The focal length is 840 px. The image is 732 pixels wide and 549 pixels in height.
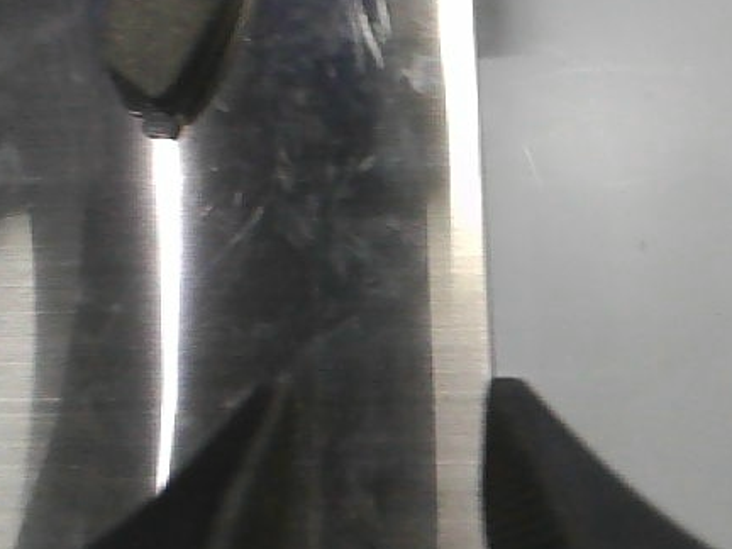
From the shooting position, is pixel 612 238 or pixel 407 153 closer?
pixel 407 153

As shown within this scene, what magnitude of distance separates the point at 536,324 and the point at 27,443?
776 millimetres

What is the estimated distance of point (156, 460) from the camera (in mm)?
229

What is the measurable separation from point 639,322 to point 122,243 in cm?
80.5

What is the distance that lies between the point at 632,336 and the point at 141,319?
2.623 feet

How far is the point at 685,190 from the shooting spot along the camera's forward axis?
3.155ft

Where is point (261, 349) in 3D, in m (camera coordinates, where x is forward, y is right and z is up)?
(0.229, -0.028, -0.020)

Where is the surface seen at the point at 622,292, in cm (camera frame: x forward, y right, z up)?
(95.2, 29.3, -2.0)

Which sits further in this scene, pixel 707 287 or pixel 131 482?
pixel 707 287

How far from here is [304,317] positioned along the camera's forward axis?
22.9 cm

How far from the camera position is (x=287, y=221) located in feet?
0.77

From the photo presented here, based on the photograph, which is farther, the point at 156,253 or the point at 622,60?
the point at 622,60

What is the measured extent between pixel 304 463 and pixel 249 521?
0.14 m

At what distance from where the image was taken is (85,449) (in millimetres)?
232

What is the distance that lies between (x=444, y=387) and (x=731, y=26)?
919mm

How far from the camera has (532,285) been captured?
960mm

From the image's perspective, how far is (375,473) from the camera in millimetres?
220

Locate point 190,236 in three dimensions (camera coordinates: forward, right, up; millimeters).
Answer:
(237, -49, 11)

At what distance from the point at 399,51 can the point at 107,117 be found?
0.09 m

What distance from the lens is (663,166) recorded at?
966 millimetres

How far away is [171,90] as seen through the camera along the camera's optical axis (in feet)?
0.77
